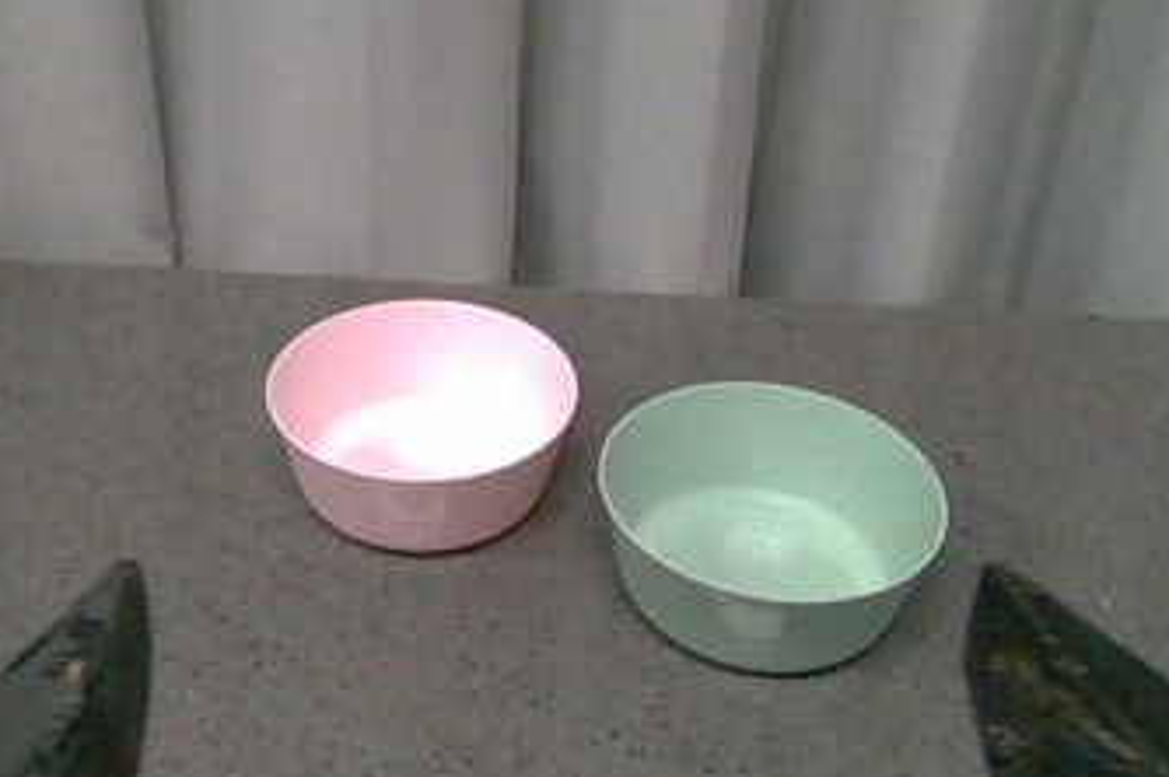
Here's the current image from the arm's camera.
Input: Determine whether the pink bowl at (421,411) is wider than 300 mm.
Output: no
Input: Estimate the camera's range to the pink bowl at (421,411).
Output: Estimated at 58.7 cm.
